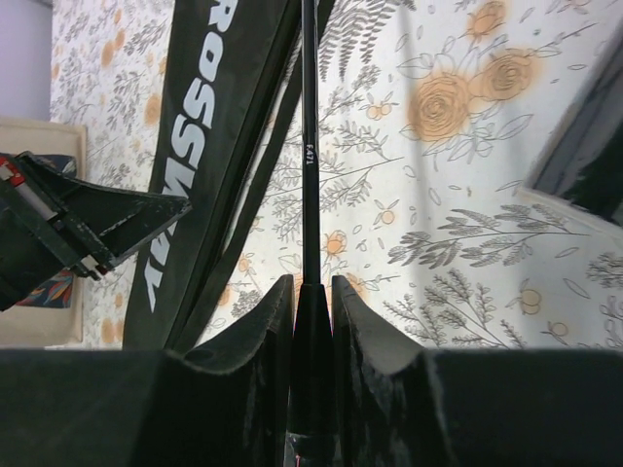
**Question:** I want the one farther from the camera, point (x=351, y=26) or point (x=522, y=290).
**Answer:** Point (x=351, y=26).

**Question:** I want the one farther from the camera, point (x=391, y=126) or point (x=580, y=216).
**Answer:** Point (x=391, y=126).

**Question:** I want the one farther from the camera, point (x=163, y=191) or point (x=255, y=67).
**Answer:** Point (x=163, y=191).

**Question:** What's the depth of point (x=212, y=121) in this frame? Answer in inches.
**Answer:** 14.4 in.

